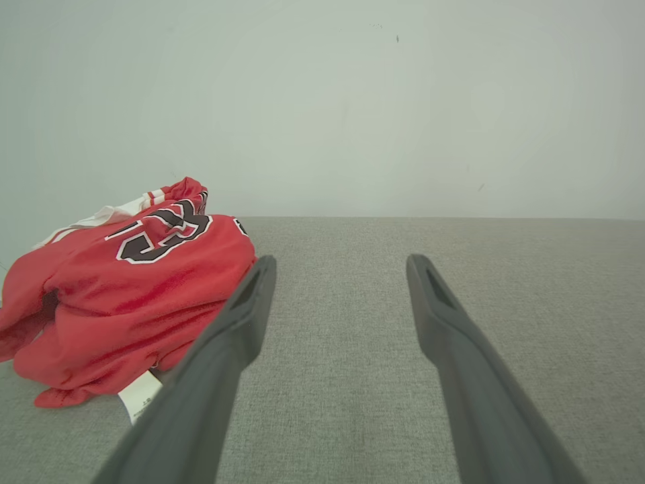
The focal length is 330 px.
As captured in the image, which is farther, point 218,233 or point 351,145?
point 351,145

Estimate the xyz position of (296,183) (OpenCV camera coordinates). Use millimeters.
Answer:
(-48, -111, 625)

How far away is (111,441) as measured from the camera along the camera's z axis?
0.199 meters

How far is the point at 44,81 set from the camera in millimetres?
566

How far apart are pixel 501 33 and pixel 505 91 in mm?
90

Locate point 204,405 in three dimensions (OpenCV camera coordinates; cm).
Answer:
(-2.3, 3.3, 6.4)

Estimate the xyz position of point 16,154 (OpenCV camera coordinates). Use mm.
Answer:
(-574, -165, 618)

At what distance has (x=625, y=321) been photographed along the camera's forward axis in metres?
0.259

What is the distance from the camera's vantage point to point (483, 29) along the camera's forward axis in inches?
20.16

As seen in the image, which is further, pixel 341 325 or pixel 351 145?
pixel 351 145

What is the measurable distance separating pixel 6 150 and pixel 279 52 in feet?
1.792

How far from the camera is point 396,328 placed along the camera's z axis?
262 mm

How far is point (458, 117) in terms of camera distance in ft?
1.860

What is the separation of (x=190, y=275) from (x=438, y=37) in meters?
0.529

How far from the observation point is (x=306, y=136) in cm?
59.0

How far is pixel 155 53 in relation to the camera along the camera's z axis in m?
0.546

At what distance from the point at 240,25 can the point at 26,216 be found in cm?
57.2

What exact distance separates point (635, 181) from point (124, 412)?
2.866 feet

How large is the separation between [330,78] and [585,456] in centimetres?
56.7

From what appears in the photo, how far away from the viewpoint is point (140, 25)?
530 millimetres

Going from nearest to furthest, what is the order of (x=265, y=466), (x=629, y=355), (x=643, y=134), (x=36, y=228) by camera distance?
(x=265, y=466)
(x=629, y=355)
(x=643, y=134)
(x=36, y=228)

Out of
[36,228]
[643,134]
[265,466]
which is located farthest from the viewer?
[36,228]
